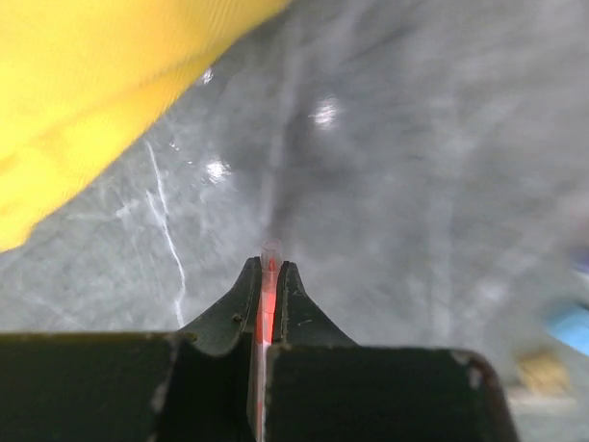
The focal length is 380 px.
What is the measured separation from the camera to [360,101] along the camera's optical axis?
0.137 meters

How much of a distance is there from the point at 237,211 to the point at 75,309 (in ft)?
0.354

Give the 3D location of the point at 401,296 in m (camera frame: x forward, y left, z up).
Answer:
(0.201, -0.057, -0.040)

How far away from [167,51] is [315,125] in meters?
0.059

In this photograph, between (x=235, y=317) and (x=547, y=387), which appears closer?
(x=235, y=317)

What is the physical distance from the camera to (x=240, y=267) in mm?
182

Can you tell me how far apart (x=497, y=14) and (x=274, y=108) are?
7.9cm

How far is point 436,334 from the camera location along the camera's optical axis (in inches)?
8.78

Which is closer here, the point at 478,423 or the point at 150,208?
the point at 478,423

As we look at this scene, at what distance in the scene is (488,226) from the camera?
175mm

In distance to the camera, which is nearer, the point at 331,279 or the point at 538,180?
the point at 538,180

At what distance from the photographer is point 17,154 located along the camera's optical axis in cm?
12.2

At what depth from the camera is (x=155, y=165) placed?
5.81 inches

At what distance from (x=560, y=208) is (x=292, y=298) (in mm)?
143

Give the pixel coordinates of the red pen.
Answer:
[268,309]

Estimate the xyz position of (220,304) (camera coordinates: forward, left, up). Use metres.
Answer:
(0.097, 0.019, -0.022)

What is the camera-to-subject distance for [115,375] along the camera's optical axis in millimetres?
32

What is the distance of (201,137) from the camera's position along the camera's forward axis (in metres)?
0.142
